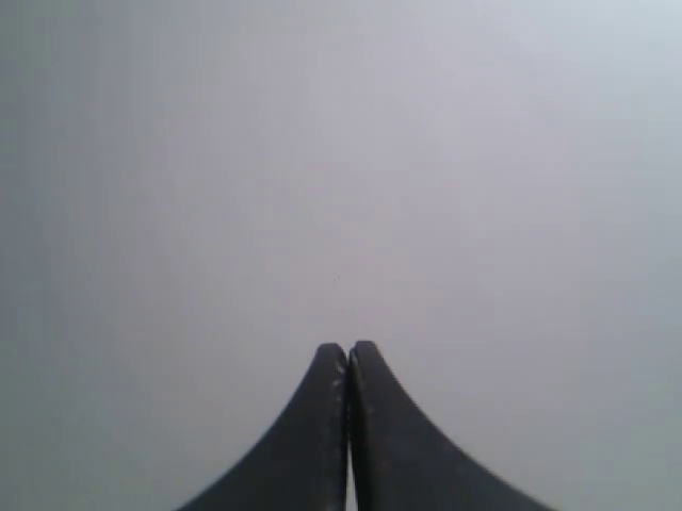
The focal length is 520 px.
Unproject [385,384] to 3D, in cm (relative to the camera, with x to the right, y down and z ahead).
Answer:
(0.8, 2.7, 9.5)

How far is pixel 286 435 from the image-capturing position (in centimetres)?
8.0

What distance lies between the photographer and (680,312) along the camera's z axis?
1.237 ft

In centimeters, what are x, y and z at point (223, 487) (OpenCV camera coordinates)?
(-1.5, 3.2, 6.7)

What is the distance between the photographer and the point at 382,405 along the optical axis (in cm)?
8.8

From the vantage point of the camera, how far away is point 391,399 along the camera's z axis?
90 millimetres

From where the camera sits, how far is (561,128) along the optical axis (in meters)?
0.387

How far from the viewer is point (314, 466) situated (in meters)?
0.071

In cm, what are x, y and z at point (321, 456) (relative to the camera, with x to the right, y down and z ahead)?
(-0.3, 3.1, 7.4)

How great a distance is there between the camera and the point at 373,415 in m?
0.086

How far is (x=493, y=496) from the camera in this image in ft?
0.205

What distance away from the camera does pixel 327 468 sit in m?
0.071
